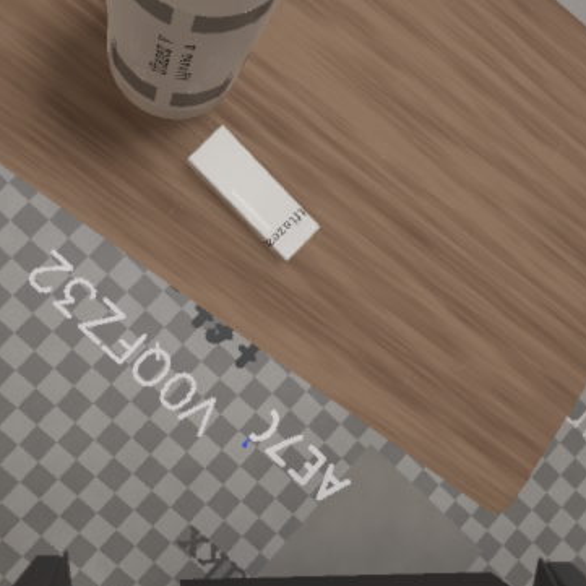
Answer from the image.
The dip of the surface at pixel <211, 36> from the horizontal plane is 90°.
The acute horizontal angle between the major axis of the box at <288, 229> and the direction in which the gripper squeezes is 44°.
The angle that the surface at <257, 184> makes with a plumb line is 90°.
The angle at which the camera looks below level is 75°.
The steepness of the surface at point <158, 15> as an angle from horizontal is 90°.
